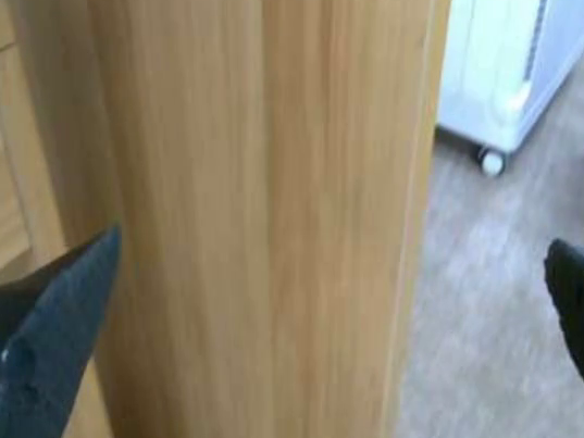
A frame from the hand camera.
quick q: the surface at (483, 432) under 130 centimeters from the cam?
yep

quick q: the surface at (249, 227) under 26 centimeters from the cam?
nope

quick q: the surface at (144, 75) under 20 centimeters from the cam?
nope

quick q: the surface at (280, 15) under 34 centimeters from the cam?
yep

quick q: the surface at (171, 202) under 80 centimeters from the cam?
yep

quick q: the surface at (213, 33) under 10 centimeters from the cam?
nope

